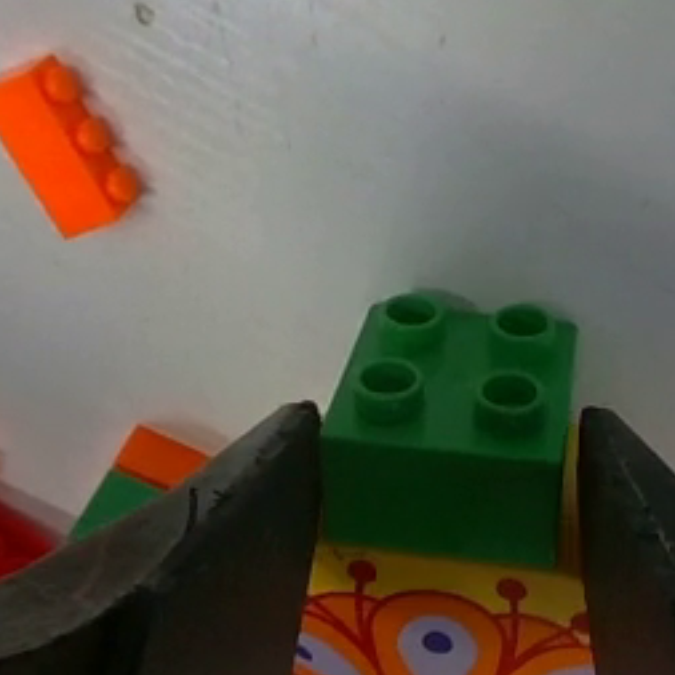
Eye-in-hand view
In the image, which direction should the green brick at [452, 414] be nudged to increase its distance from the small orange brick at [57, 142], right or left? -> Right.
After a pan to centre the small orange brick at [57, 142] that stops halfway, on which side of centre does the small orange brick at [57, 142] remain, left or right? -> Left.
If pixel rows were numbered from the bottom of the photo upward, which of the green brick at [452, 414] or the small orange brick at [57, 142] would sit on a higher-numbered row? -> The small orange brick.
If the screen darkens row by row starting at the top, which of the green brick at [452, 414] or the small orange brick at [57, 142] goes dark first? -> The small orange brick.
